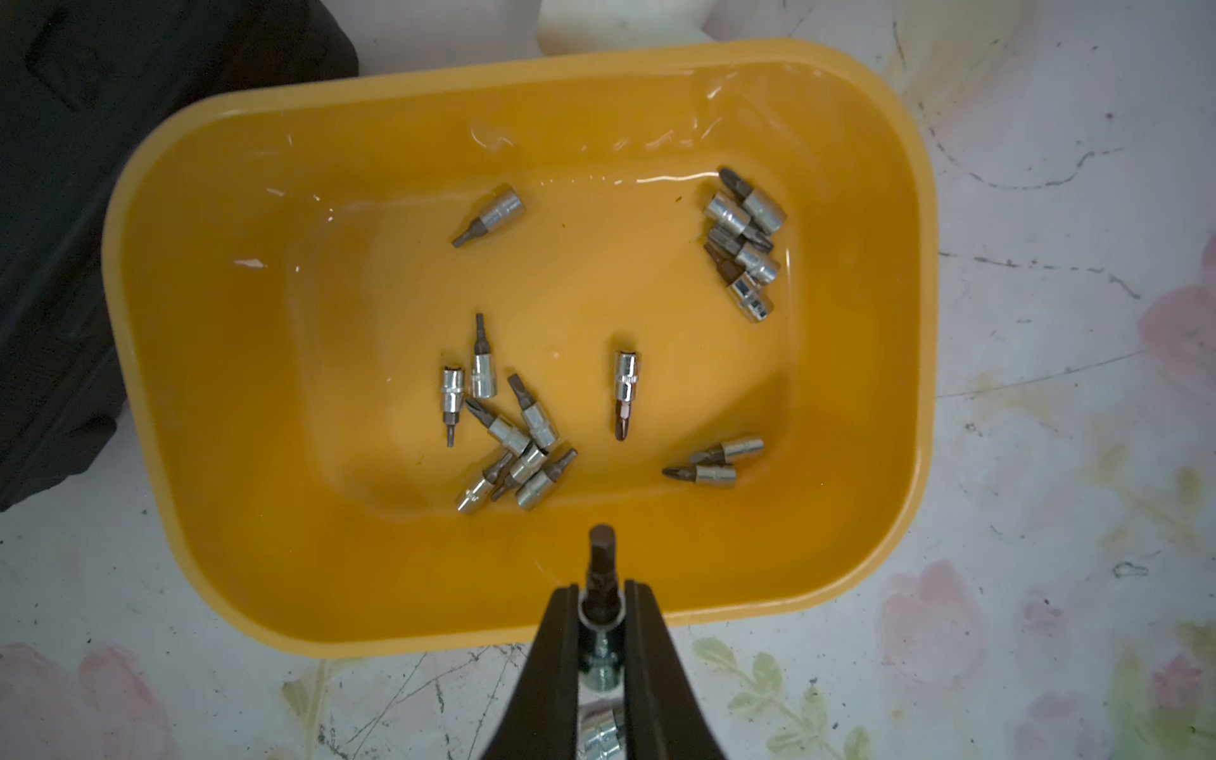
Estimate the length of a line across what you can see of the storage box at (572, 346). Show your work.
Actual span ≈ 24.4 cm
Edges: (129, 394), (937, 307)
Span in the image = √((937 - 129)² + (394 - 307)²) = 813 px
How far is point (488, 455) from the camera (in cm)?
19.7
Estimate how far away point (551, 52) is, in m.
0.159
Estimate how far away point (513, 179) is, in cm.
17.7
